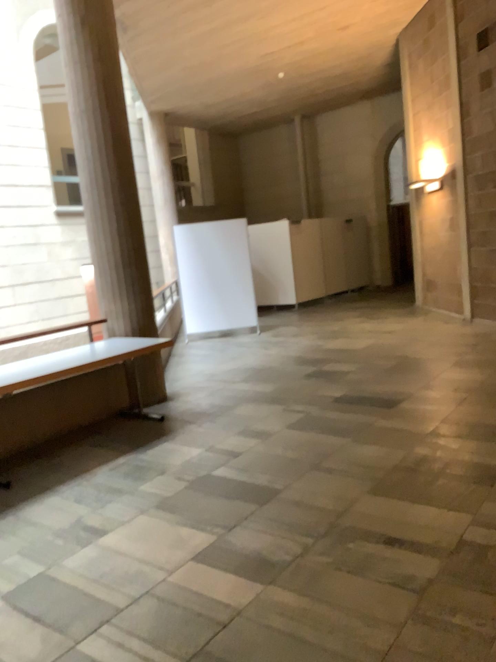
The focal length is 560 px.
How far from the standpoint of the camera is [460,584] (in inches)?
89.1

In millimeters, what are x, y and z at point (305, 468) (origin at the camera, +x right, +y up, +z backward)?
(362, -900, -3600)

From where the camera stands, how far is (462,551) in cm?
249

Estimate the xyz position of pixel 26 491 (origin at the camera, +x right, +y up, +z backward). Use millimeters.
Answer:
(-1492, -1084, -3715)

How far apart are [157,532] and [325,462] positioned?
4.01ft

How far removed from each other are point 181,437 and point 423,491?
203 centimetres

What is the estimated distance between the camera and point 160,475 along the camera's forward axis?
372cm

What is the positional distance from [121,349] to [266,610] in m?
2.86

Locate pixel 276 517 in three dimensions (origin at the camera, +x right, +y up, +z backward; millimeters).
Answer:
(147, -1009, -2982)

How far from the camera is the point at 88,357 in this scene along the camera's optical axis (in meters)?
4.50

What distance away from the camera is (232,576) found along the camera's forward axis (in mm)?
2486

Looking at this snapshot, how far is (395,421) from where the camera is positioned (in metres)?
4.29

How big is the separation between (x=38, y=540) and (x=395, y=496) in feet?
6.45

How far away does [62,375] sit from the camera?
4.08 meters

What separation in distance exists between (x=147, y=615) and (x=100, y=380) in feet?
9.26

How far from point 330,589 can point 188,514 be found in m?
1.05

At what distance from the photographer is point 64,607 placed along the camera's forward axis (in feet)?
7.84

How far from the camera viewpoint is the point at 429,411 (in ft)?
14.5
